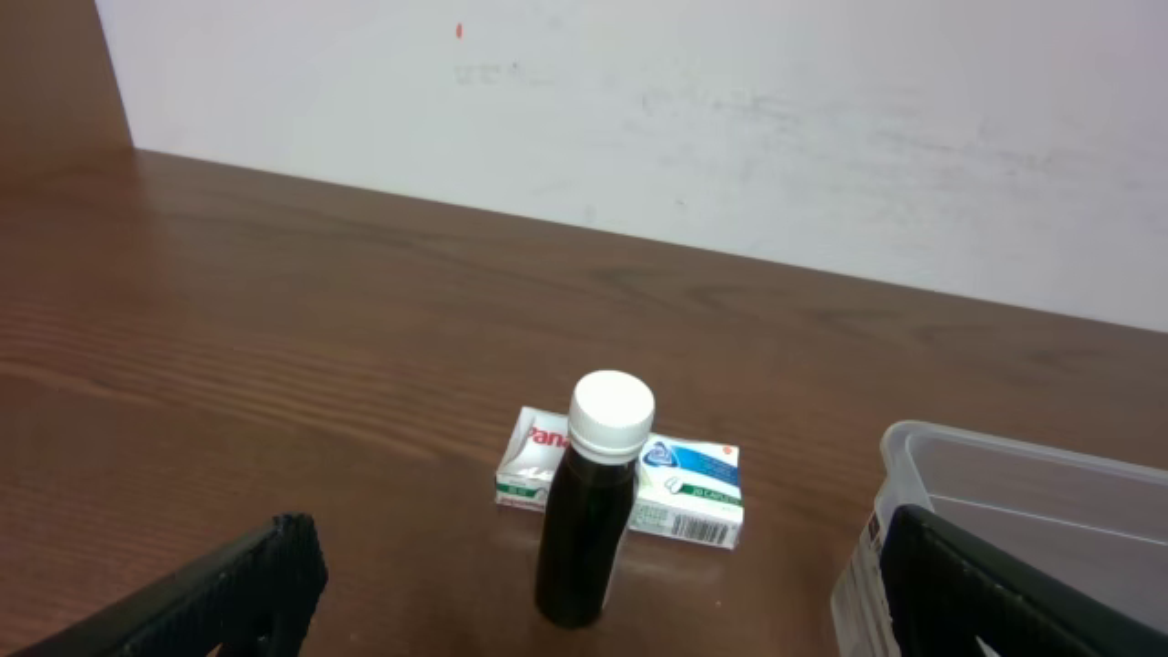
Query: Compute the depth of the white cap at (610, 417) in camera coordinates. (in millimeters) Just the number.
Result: 204
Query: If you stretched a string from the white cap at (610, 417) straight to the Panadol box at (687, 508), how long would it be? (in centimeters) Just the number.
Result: 10.1
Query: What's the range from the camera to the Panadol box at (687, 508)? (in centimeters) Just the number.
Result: 28.0
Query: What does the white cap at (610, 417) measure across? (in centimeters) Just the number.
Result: 2.9
